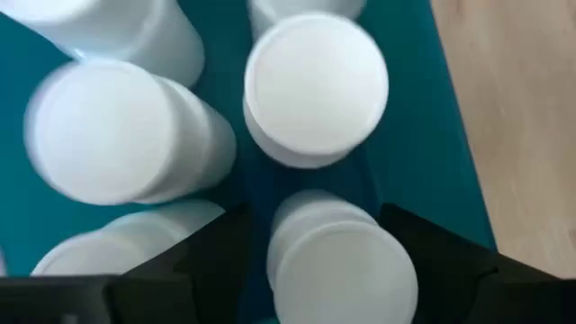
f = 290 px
Q: Figure out the distance from the fingertips to the round cap located at (x=317, y=75). Answer in metres. No need to be exact.
A: About 0.06 metres.
